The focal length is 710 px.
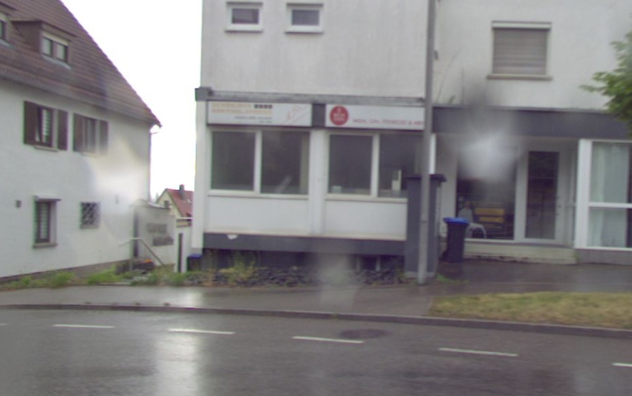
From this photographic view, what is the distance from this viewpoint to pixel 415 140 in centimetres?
1611

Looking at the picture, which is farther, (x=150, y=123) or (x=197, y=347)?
(x=150, y=123)

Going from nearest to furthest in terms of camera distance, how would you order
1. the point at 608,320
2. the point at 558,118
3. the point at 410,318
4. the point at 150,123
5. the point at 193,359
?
the point at 608,320
the point at 410,318
the point at 558,118
the point at 193,359
the point at 150,123

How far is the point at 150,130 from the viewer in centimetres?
3255

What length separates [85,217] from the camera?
90.7 feet

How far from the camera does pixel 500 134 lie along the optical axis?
15.6 metres

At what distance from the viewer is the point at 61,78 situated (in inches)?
1047

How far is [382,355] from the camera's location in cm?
1582

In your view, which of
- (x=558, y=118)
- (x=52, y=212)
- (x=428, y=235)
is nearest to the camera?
(x=428, y=235)

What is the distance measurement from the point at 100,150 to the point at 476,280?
62.4 feet

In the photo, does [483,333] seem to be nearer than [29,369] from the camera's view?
Yes

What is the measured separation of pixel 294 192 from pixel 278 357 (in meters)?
3.70

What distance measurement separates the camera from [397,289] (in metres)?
13.2

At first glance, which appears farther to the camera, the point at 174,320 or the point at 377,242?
the point at 377,242

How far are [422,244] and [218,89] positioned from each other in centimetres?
650

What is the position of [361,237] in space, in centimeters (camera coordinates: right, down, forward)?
(107, 90, 1627)

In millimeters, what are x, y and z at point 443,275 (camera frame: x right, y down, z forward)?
(2494, 1473, 13620)

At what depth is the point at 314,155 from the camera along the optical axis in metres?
16.5

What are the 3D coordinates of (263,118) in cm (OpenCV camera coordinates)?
(-114, -176, 1652)

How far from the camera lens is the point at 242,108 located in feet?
54.5

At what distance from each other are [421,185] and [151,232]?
2076 cm

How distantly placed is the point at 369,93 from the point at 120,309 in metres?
7.47

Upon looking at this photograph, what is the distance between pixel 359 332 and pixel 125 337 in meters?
3.08
